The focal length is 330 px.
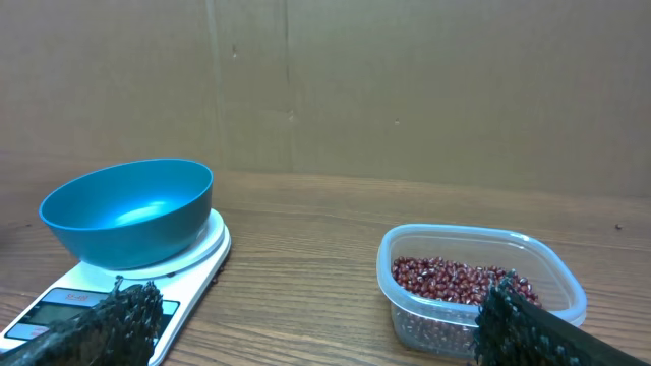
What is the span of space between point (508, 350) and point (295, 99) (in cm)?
55.4

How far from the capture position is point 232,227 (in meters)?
0.477

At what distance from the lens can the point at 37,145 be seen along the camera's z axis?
0.753 meters

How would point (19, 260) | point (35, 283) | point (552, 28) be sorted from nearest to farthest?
1. point (35, 283)
2. point (19, 260)
3. point (552, 28)

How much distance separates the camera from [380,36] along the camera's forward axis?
0.526 m

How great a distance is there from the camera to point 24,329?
294mm

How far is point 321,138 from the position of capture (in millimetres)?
614

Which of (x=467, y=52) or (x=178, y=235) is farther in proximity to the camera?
(x=467, y=52)

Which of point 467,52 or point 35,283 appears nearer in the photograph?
point 35,283

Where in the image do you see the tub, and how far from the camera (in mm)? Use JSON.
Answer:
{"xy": [558, 273], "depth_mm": 280}

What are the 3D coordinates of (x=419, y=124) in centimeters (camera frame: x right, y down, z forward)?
(16.7, -9.8, 56.9)

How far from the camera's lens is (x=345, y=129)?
1.966ft

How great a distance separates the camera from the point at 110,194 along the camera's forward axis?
405mm

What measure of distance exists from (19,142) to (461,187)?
970 mm

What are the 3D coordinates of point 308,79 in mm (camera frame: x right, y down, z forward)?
(-24, -177, 576)

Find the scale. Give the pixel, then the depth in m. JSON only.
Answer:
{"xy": [198, 258], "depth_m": 0.358}

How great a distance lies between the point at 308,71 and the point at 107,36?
39.2 cm

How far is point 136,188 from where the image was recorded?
42.5 cm

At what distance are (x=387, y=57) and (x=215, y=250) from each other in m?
0.395

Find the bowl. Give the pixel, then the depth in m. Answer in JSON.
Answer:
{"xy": [127, 215], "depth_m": 0.414}
